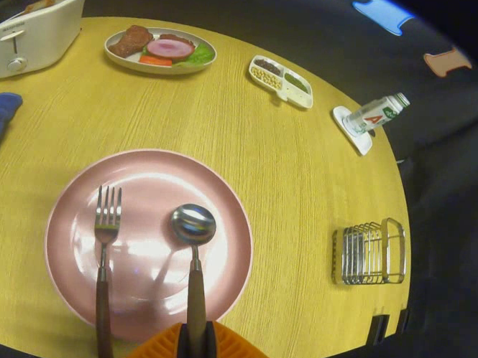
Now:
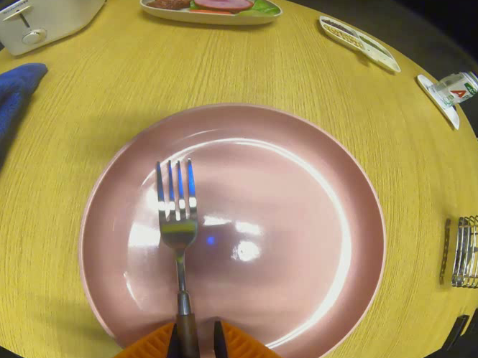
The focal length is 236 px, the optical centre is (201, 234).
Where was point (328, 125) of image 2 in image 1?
[222, 164]
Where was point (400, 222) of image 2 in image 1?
[281, 233]
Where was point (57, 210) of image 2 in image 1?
[23, 218]
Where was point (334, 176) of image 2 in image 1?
[217, 200]
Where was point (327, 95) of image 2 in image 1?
[227, 139]
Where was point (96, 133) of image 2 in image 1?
[55, 164]
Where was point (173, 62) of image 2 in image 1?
[115, 110]
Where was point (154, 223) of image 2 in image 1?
[91, 230]
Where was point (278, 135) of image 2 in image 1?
[178, 173]
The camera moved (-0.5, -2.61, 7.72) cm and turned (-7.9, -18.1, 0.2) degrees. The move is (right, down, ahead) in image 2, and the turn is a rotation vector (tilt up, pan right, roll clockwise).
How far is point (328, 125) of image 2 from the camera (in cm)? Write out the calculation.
Same point in image 1: (222, 164)
Lens distortion: too large to triangulate
Depth ≈ 17.2 cm
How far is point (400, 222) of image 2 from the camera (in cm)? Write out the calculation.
Same point in image 1: (281, 233)
Lens distortion: too large to triangulate
Depth ≈ 17.4 cm
